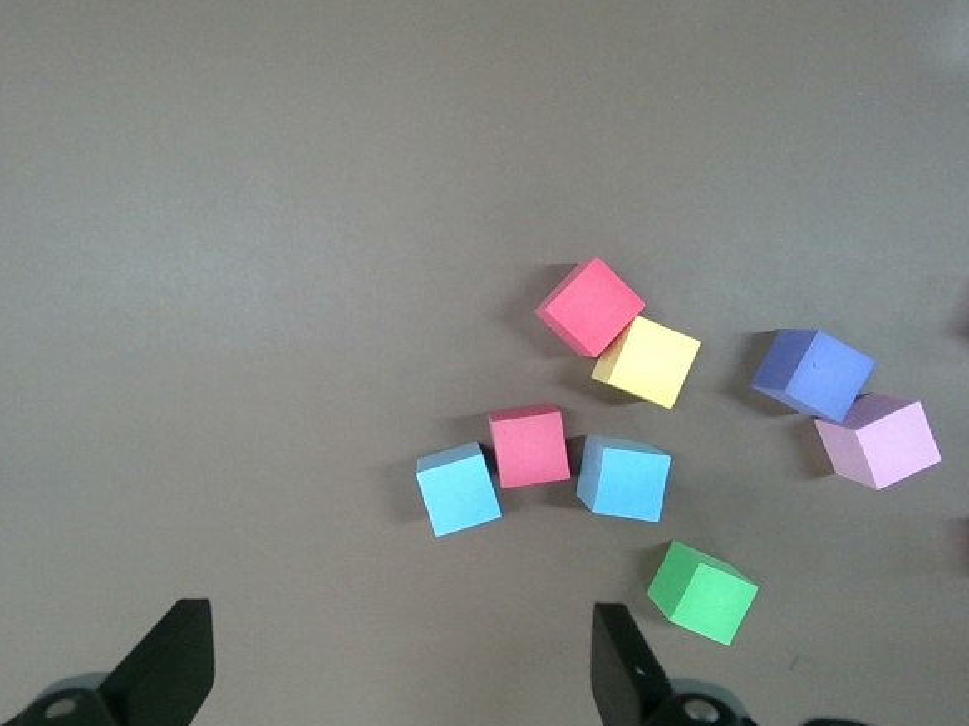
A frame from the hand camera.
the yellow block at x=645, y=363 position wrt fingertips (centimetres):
right by 18.3, then up by 5.6, then forward by 39.1
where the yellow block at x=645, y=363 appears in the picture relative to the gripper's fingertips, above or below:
above
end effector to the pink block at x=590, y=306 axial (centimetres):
38.7
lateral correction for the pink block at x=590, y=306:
right
